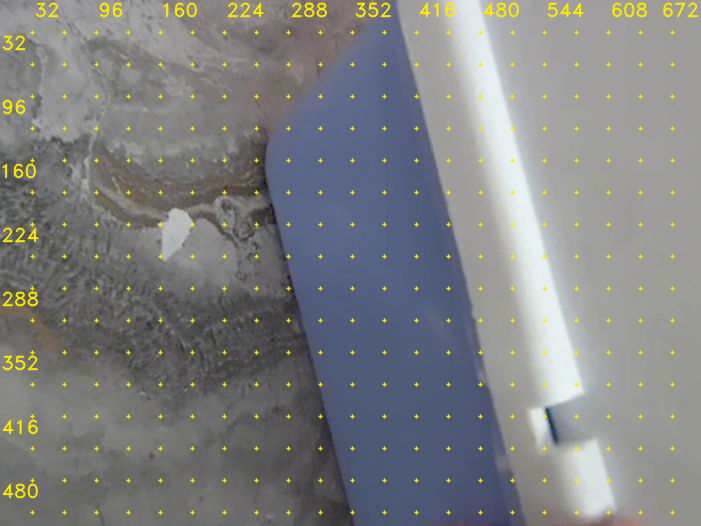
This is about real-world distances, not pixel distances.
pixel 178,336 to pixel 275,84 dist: 7.5 centimetres
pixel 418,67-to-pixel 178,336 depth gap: 3.7 centimetres
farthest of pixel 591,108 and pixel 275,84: pixel 275,84
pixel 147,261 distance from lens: 16.2 centimetres
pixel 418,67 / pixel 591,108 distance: 3.2 centimetres
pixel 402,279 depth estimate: 14.3 centimetres
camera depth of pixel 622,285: 10.4 centimetres
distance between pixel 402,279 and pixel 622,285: 5.0 centimetres
